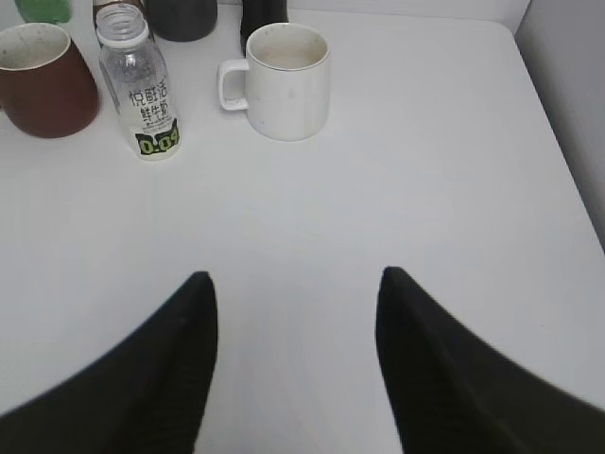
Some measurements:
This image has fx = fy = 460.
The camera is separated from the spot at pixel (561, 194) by 45cm.
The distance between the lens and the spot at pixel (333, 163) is 46cm.
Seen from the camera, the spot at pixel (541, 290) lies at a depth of 39cm.
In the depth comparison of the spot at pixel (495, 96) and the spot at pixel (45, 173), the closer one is the spot at pixel (45, 173).
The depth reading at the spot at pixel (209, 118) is 50cm.
